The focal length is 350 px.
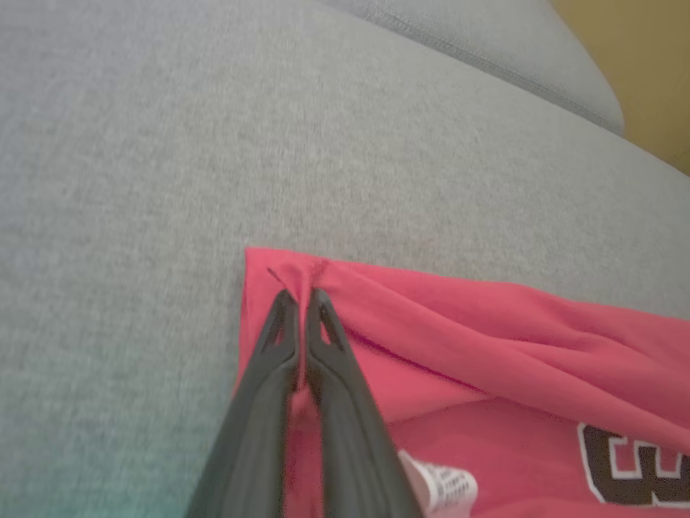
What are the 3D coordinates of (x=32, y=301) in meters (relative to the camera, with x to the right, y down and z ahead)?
(-0.091, 0.012, 0.090)

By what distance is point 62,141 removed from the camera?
0.12 m

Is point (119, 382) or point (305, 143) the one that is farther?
point (305, 143)

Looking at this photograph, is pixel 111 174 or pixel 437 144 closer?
pixel 111 174

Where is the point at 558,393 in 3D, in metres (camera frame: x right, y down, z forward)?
(0.079, 0.050, 0.137)

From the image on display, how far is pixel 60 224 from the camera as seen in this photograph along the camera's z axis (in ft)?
0.34

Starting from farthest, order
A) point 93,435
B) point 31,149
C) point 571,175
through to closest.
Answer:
1. point 571,175
2. point 31,149
3. point 93,435

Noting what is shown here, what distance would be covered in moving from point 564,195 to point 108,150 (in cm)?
26.4

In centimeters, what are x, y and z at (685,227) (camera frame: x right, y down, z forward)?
(28.7, -2.6, 32.1)

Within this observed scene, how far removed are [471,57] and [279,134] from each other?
17.35 inches

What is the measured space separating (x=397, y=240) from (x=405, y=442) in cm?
8.2

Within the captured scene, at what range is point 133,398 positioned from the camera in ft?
0.30

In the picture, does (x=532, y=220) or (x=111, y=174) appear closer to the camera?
(x=111, y=174)

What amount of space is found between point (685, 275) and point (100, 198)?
1.184 feet

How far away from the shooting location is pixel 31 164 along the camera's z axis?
0.11 metres

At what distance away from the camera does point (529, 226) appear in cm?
21.1

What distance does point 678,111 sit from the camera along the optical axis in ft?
2.10

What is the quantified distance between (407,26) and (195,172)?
1.431 feet

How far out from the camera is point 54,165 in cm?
11.2

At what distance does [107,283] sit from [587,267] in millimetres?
240

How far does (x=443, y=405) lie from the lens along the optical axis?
0.415 feet

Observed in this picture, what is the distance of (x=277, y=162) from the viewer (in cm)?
15.6

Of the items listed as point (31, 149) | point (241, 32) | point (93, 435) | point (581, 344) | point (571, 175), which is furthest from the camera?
point (571, 175)
